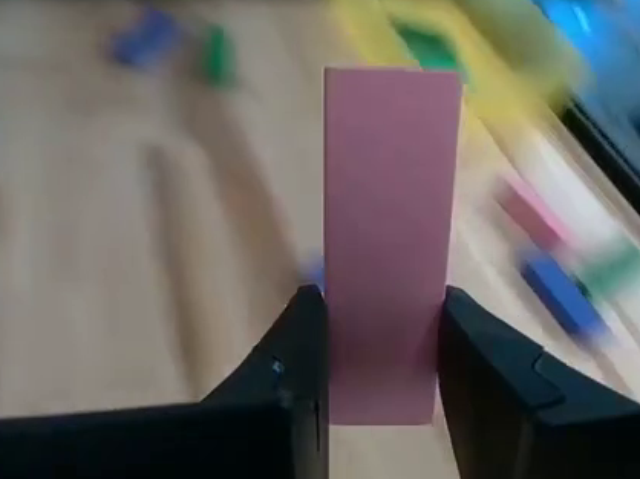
estimated width of the pink block at (392, 107)	2.2 cm.
distance from the pink block at (392, 107) to the purple-blue block at (568, 306)	31.6 cm.
the purple-blue block at (568, 306) actual length	7.2 cm.
